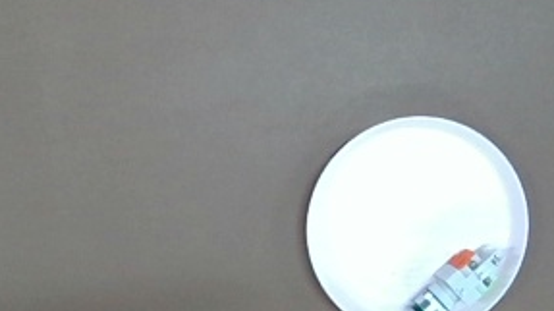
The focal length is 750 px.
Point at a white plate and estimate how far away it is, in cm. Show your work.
Pixel: (417, 190)
Edges: (307, 226), (527, 226)
Span in pixels = 527 - 307 = 220 px
True span ≈ 18.3 cm
Depth = focal length * true span / span in pixels = 750 * 18.3 / 220 = 62.4 cm
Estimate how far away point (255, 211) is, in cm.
63.6
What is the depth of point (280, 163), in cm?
63.1
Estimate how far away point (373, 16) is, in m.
0.615
